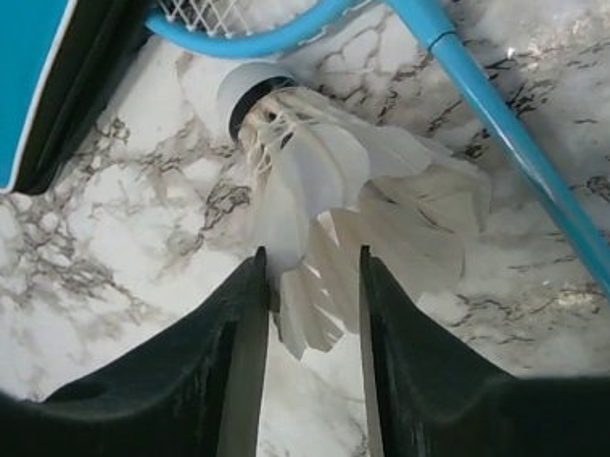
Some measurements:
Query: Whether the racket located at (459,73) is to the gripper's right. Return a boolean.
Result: true
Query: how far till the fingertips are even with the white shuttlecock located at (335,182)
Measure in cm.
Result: approx. 0.9 centimeters
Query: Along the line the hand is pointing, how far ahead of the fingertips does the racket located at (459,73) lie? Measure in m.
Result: approx. 0.035 meters
